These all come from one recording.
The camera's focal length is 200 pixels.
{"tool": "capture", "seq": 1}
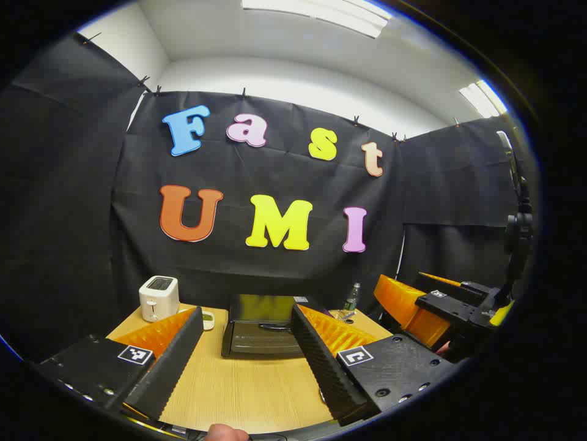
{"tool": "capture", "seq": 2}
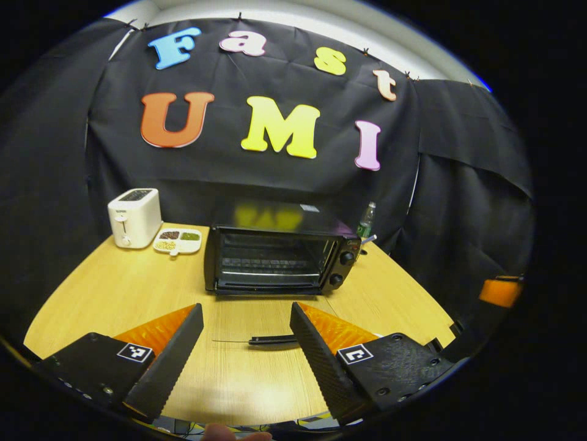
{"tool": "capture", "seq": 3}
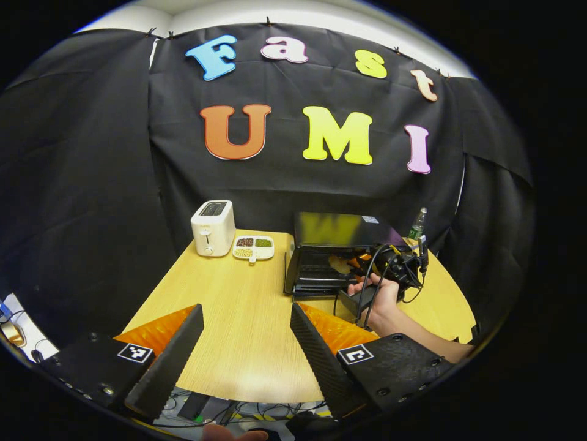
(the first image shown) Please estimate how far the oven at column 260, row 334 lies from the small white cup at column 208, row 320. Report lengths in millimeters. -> 309
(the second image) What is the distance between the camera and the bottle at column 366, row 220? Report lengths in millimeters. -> 733
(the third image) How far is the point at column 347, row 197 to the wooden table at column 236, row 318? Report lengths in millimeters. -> 716
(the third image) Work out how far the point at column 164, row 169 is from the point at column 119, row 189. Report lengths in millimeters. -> 248
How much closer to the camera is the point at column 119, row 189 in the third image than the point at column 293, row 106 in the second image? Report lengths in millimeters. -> 186
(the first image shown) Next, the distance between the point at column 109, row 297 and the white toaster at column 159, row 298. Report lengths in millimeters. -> 452
